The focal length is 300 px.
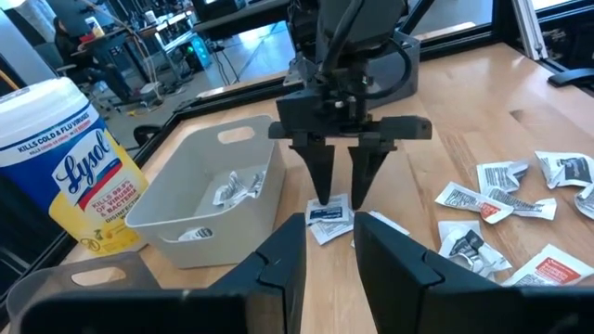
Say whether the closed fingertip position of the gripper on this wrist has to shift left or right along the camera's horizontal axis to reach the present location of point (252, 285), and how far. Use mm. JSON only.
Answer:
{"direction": "left", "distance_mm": 19}

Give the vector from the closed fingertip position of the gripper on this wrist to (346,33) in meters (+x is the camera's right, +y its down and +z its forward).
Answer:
(0.027, -0.125, 0.124)

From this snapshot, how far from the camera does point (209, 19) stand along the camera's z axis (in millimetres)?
1077

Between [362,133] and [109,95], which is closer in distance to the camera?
[362,133]

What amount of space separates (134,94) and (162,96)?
496 mm

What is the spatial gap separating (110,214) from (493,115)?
19.66 inches

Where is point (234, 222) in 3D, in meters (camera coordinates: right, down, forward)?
(-0.061, 0.049, 0.280)

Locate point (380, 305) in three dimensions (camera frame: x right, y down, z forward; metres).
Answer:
(0.022, 0.037, 0.081)

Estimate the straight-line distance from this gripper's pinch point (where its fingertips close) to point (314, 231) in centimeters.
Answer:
22.0

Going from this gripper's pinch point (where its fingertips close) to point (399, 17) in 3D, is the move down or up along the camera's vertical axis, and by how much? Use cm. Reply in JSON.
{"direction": "up", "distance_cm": 13.8}

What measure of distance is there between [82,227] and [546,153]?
0.516 m

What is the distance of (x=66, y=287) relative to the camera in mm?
287

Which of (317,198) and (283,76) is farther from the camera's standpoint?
(283,76)

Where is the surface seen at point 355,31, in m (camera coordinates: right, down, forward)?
(0.044, -0.111, 0.238)

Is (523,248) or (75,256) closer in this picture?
(523,248)

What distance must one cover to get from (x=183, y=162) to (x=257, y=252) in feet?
1.227

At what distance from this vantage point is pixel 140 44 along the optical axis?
4.054 m

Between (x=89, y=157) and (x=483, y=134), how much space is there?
464 millimetres

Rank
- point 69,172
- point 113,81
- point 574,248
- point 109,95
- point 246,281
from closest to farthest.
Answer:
point 246,281 → point 574,248 → point 69,172 → point 113,81 → point 109,95

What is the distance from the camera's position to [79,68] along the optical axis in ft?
12.801

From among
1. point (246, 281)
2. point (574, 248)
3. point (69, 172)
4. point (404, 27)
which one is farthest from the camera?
point (404, 27)

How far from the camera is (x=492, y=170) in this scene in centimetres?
31.8

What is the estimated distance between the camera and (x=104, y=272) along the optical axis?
28.9 centimetres

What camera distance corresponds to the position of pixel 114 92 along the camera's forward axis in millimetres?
4084

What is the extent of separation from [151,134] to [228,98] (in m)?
0.196

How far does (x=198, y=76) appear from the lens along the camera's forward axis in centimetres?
421.0

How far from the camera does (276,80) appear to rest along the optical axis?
73.1cm
